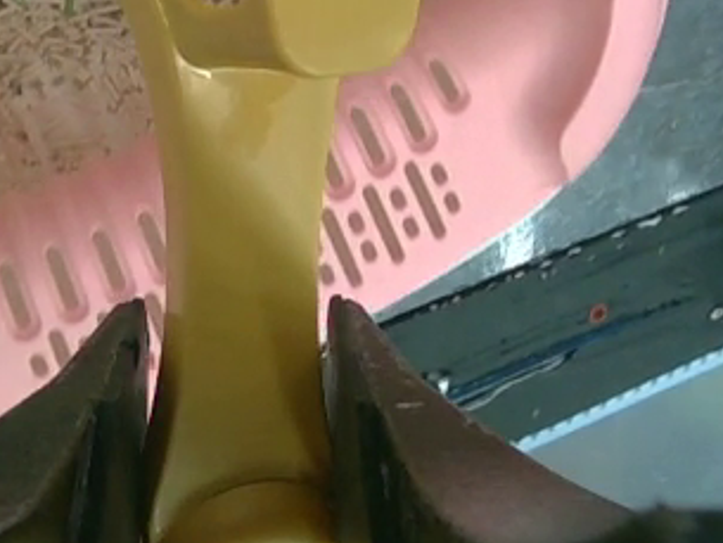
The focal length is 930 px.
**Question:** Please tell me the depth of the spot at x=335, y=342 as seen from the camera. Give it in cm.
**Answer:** Close to 12.8 cm.

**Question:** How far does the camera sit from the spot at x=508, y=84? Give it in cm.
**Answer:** The camera is 24.1 cm from the spot at x=508, y=84.

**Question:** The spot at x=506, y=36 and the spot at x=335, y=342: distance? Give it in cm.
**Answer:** Around 13.5 cm.

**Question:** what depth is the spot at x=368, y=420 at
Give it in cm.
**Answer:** About 10.1 cm.

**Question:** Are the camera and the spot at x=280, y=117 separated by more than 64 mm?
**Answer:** yes

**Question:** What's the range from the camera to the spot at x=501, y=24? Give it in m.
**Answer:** The depth is 0.236 m.

